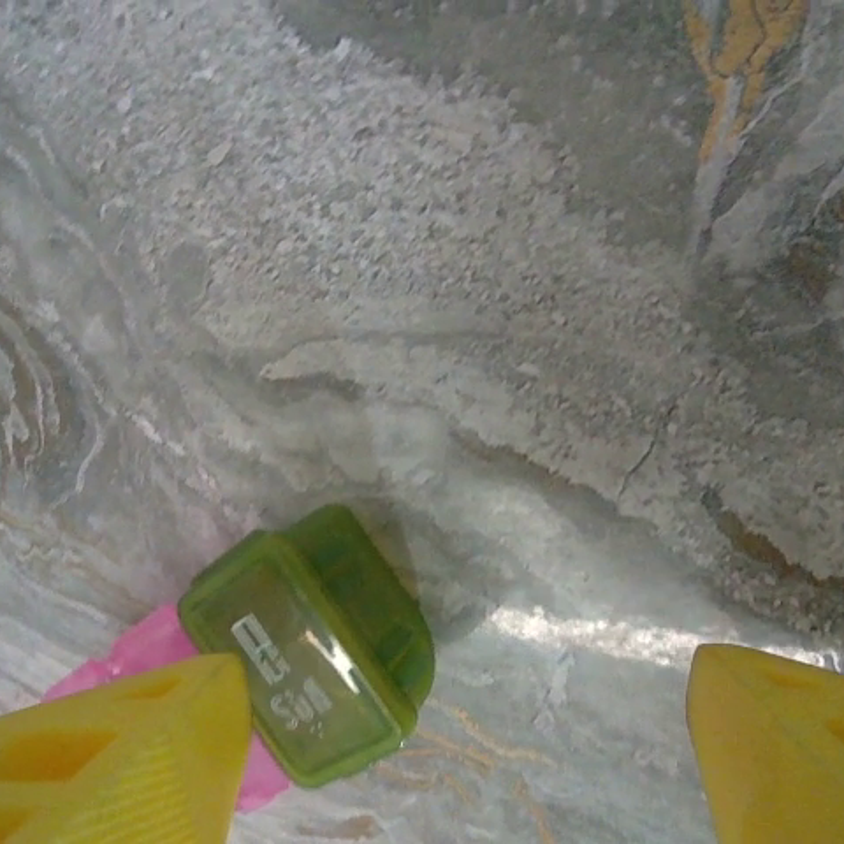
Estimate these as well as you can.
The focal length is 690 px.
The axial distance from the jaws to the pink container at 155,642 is 2.7 cm.
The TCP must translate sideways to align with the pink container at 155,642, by 5.7 cm left.
